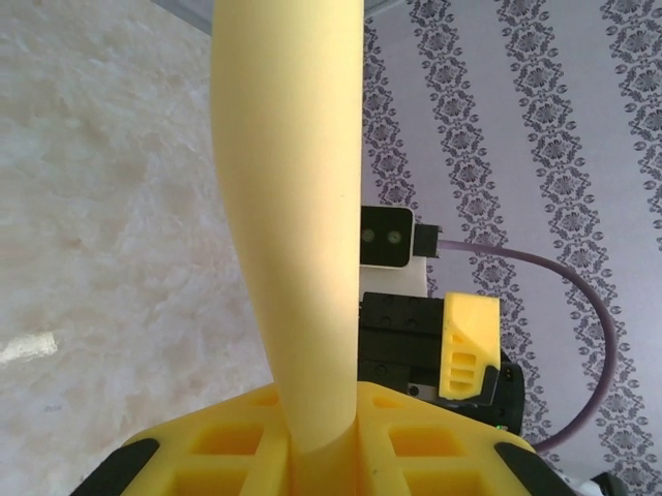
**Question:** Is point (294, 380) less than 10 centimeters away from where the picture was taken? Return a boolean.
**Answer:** True

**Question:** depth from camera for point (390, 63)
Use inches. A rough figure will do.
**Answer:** Approximately 29 inches

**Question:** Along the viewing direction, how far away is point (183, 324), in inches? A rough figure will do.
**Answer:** Approximately 20 inches

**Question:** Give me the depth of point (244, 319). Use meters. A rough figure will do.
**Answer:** Approximately 0.61 meters

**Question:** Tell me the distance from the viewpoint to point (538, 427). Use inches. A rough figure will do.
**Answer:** Approximately 27 inches

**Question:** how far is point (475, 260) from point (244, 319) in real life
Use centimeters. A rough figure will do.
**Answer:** Approximately 40 centimeters

